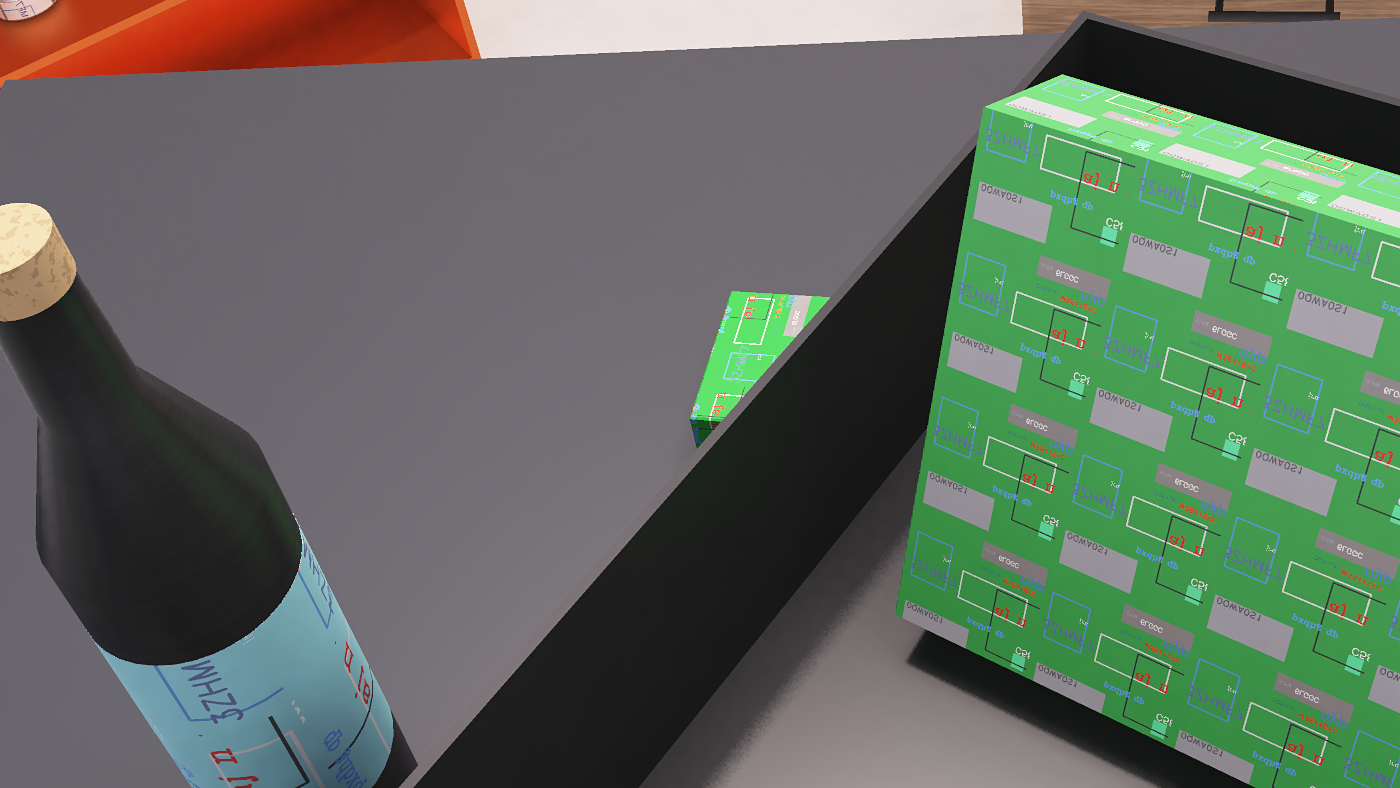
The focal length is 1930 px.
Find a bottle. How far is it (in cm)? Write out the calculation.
Location: (183, 551)
Opposite edges: (49, 573), (266, 463)
Span in pixels = √((266 - 49)² + (573 - 463)²) = 243 px
True span ≈ 7.4 cm
Depth = focal length × true span / span in pixels = 1930 × 7.4 / 243 = 58.8 cm
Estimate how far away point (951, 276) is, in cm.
79.1
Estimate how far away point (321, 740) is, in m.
0.670
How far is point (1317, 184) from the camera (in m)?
0.605
